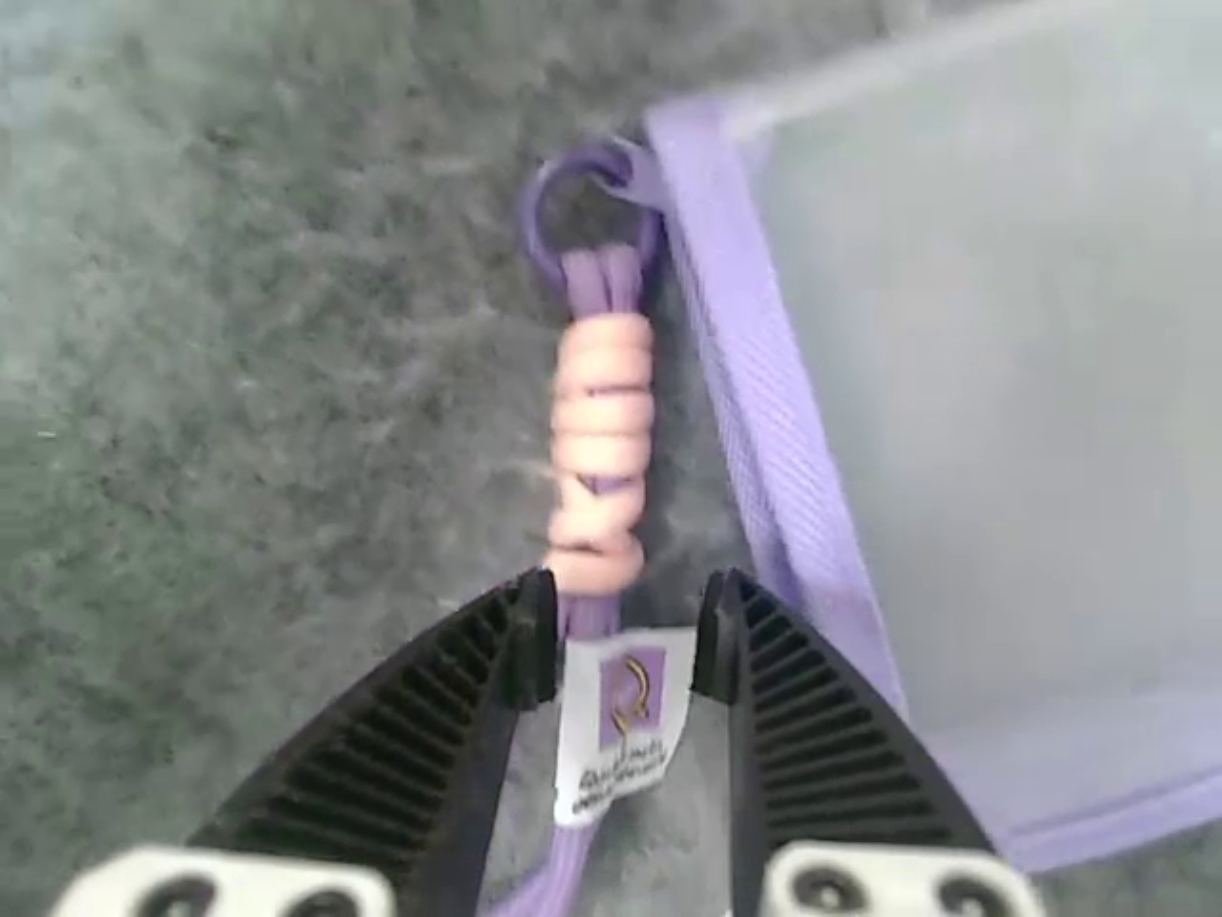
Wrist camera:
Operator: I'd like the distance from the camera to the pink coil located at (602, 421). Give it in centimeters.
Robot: Depth: 12 cm.
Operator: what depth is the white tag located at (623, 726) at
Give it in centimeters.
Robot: The camera is 14 cm from the white tag located at (623, 726).
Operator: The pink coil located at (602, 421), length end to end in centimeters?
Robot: Roughly 4 cm at its longest.
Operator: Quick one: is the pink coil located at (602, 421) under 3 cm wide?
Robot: Yes
